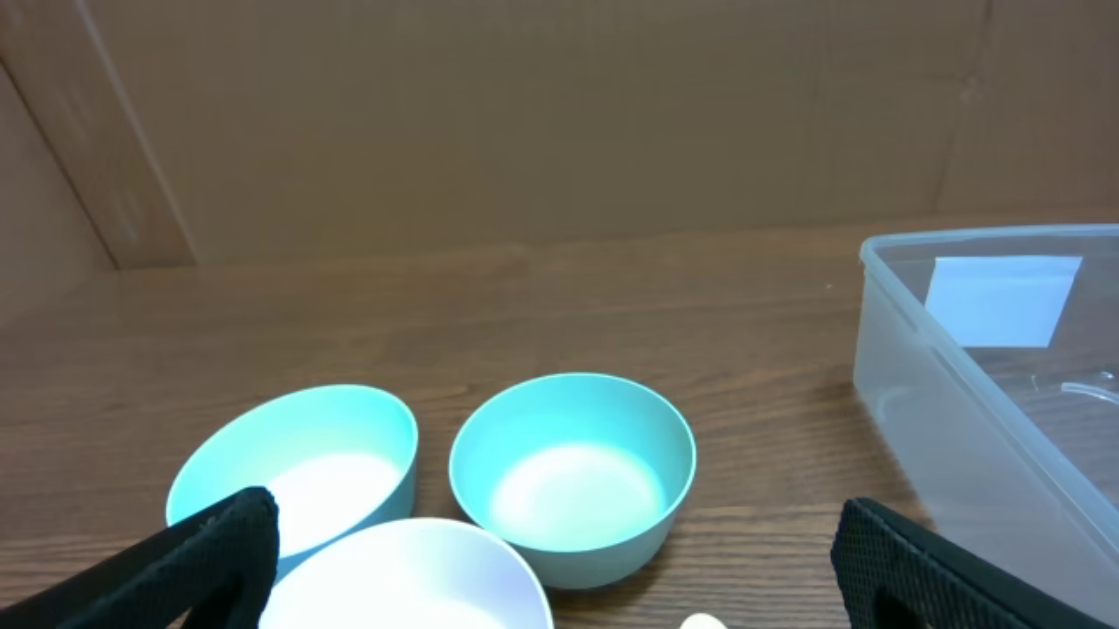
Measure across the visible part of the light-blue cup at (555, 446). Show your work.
Physical size ≈ 11.7 cm
Edge pixels: (497, 394), (662, 543)
Size in pixels = √((662 − 497)² + (543 − 394)²) = 222 px
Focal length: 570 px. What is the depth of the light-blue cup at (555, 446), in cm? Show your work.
Distance = focal length × physical size ÷ size in pixels = 570 × 11.7 ÷ 222 = 30.0 cm
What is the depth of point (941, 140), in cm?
55.8
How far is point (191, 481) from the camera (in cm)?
28.0
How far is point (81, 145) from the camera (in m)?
0.568
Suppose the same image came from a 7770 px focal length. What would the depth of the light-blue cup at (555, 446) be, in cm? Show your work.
Distance = focal length × physical size ÷ size in pixels = 7770 × 11.7 ÷ 222 = 409.5 cm
